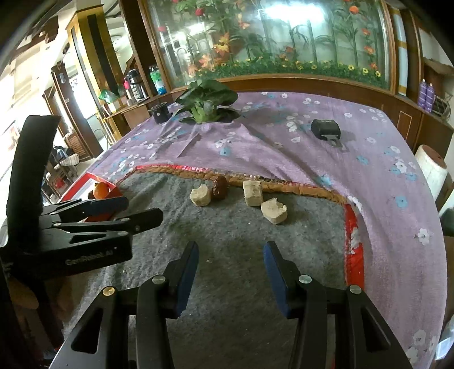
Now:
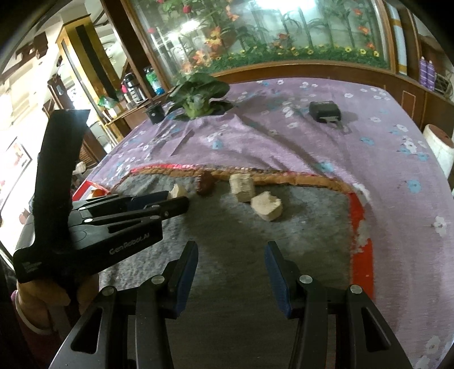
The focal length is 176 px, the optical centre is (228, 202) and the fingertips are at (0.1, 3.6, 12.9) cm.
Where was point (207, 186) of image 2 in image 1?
[220, 189]
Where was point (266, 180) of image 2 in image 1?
[273, 188]
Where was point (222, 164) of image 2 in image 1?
[231, 170]
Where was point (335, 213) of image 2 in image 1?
[332, 220]
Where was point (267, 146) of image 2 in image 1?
[273, 157]
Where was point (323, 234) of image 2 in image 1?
[322, 237]
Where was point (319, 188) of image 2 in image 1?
[320, 198]
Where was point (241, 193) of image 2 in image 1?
[251, 198]
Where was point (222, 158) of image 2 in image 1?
[231, 164]
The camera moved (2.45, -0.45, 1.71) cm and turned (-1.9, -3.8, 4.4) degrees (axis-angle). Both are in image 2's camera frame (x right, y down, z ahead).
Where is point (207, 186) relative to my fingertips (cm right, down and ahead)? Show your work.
Match in image 1: (220, 189)
Lens distortion: small
Without the rotation = (220, 189) rotated by (1.9, 3.8, -4.4) degrees = (230, 183)
Shift in x = 230 - 207 = 23 px
Pixels from centre = 230 - 228 = 2 px
Depth = (focal length * move right - pixels from centre * move ahead) / shift = (176 * 2.45 - 2 * 1.71) / 23 = (431.2 - 3.42) / 23 = 427.78 / 23 = 18.6 cm
Right of the camera = (x - centre x) * depth / focal length = (207 - 228) * 18.6 / 176 = -2.2 cm
Down from the camera = (y - centre y) * depth / focal length = (186 - 202) * 18.6 / 176 = -1.7 cm
From the fingertips = (right, down, depth) - fingertips = (-2.2, -1.7, 18.6) - (0.1, 3.6, 12.9) = (-2.3, -5.3, 5.7) cm
Would the fingertips close on that exact spot? no
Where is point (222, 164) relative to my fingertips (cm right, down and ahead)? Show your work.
Match in image 1: (231, 170)
Lens distortion: small
Without the rotation = (231, 170) rotated by (1.9, 3.8, -4.4) degrees = (240, 163)
Shift in x = 240 - 222 = 18 px
Pixels from centre = 240 - 228 = 12 px
Depth = (focal length * move right - pixels from centre * move ahead) / shift = (176 * 2.45 - 12 * 1.71) / 18 = (431.2 - 20.52) / 18 = 410.68 / 18 = 22.8 cm
Right of the camera = (x - centre x) * depth / focal length = (222 - 228) * 22.8 / 176 = -0.8 cm
Down from the camera = (y - centre y) * depth / focal length = (164 - 202) * 22.8 / 176 = -4.9 cm
From the fingertips = (right, down, depth) - fingertips = (-0.8, -4.9, 22.8) - (0.1, 3.6, 12.9) = (-0.9, -8.5, 9.9) cm
Would the fingertips close on that exact spot? no
